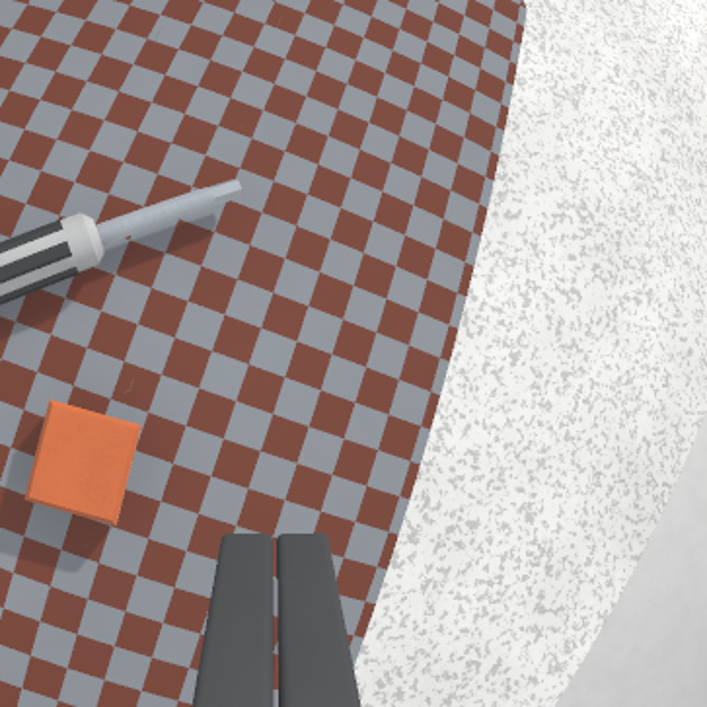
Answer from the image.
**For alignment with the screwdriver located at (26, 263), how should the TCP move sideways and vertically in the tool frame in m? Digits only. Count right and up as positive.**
-0.075, 0.067

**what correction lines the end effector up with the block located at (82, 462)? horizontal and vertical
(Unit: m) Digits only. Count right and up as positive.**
-0.057, 0.008

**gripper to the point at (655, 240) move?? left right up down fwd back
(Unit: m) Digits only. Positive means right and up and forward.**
0.178, 0.082, 0.137

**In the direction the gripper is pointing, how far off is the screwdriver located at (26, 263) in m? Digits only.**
0.060

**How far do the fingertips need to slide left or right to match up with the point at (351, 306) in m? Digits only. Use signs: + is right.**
0.027

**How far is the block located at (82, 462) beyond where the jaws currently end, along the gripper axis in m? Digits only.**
0.051

